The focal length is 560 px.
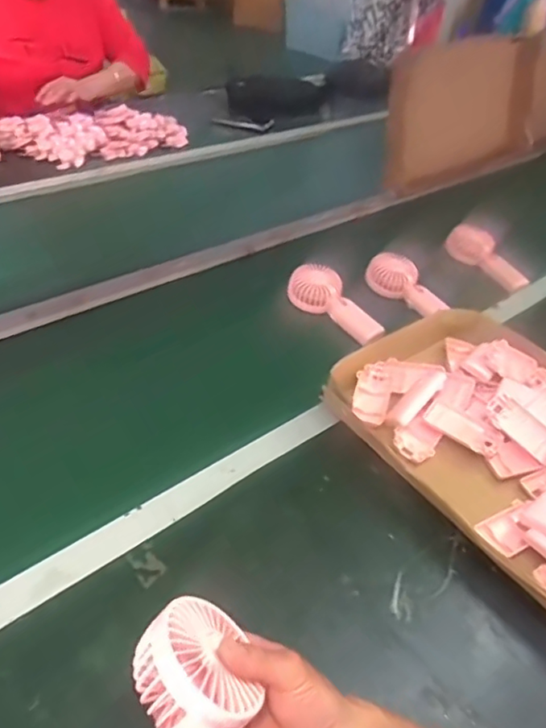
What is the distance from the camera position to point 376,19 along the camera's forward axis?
2038 mm

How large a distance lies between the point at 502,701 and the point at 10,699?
408mm

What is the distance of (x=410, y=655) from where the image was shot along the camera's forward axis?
0.512 meters

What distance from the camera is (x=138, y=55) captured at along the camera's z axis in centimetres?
149.9

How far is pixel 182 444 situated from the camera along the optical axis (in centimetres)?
104.8

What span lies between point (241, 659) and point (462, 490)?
37.1 centimetres

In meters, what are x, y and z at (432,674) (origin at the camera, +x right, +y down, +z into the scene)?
(0.140, 0.273, 0.501)

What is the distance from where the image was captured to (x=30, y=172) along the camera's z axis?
46.12 inches

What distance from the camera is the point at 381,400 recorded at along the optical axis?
2.381ft

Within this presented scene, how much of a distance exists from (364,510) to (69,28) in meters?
1.405

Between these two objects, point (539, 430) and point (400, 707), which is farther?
point (539, 430)

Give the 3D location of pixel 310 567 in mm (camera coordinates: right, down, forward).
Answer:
(37, 202, 566)

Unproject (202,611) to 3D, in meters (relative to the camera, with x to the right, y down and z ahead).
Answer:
(-0.050, 0.176, 0.407)

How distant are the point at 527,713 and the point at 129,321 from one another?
2.558ft

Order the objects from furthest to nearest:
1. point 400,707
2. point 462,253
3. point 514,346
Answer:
point 462,253, point 514,346, point 400,707

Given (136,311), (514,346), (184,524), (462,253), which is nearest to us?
(184,524)

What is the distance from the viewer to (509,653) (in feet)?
1.722

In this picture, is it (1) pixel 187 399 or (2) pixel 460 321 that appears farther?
(1) pixel 187 399

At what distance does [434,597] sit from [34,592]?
1.244ft

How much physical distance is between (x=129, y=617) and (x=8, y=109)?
4.415 feet

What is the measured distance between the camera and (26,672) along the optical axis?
479 mm

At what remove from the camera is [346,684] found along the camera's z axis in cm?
49.2
